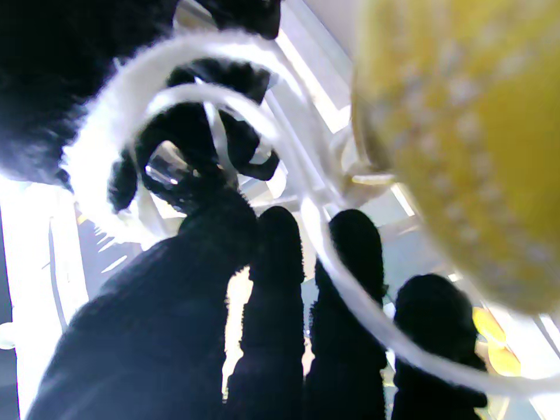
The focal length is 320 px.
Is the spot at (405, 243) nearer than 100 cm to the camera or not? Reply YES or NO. YES
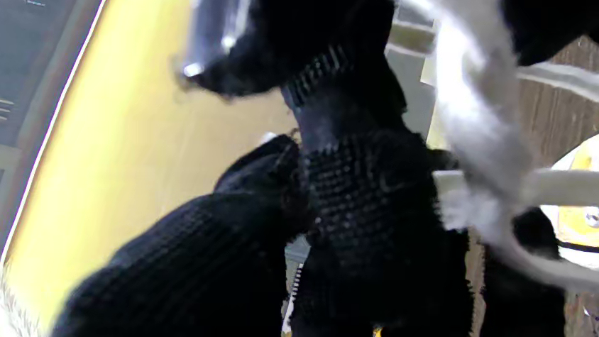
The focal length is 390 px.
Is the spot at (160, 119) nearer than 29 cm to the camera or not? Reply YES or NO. NO
